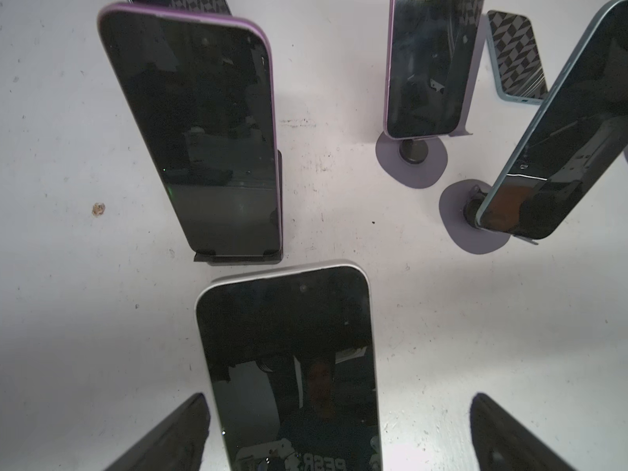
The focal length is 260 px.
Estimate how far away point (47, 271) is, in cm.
22.3
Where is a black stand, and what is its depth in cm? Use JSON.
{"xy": [268, 259], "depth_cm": 24.3}
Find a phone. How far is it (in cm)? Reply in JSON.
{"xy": [619, 77], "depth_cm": 16.6}
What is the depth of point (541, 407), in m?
0.253
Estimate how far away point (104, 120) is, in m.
0.267
